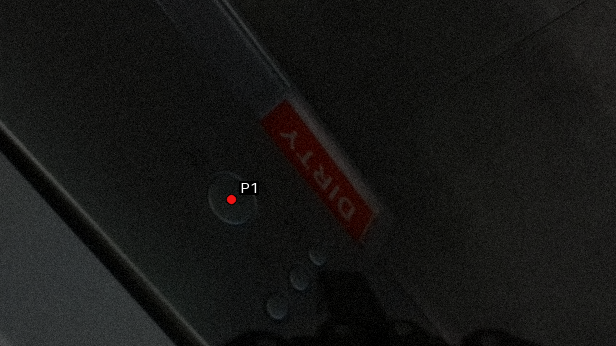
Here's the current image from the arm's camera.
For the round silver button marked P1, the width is 2.2 cm.
